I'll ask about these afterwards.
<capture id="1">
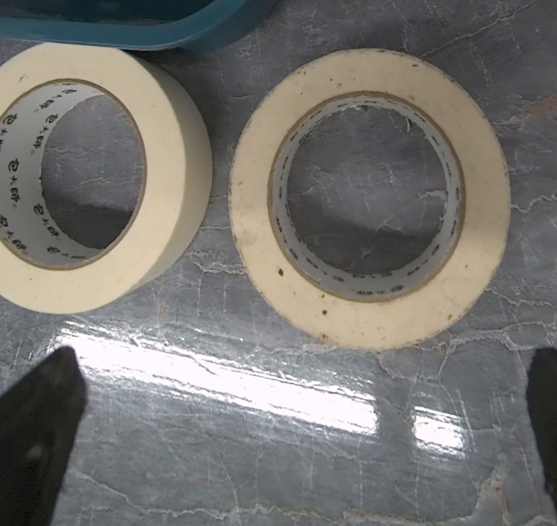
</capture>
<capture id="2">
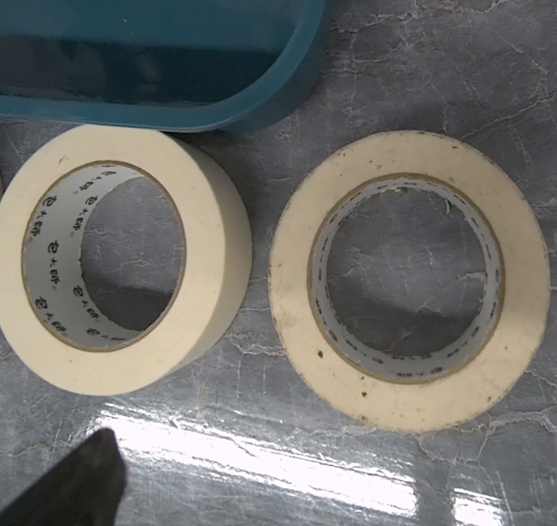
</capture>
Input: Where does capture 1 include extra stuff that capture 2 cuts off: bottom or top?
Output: bottom
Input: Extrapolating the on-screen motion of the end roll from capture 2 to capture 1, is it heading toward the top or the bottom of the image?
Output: the top
